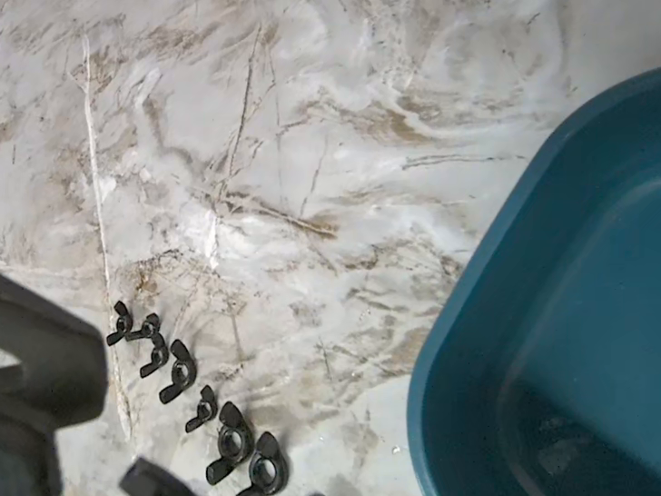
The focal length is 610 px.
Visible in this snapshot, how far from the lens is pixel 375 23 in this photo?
1.111 feet

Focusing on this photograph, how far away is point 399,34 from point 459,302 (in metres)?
0.161

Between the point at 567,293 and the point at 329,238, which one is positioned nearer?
the point at 567,293

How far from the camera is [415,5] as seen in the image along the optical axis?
330mm

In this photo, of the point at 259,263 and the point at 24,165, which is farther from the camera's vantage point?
the point at 24,165

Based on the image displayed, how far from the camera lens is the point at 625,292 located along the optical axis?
26.2 centimetres

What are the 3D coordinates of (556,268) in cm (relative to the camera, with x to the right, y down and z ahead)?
(8.3, 0.6, 26.5)

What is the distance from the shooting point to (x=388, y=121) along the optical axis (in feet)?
1.067

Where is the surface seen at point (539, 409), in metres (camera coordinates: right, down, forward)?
(0.077, 0.058, 0.267)

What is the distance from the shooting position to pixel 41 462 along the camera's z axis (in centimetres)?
7.1

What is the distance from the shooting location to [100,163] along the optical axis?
0.425 m

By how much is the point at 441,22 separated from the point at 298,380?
183 mm

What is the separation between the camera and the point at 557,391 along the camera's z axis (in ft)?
0.871

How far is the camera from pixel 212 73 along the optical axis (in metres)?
0.388

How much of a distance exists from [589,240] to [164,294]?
0.231 metres

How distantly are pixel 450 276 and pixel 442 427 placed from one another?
79 millimetres

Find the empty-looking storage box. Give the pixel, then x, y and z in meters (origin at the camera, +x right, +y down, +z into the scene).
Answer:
(478, 282), at (0.047, 0.010, 0.225)

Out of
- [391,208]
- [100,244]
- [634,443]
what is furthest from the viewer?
[100,244]
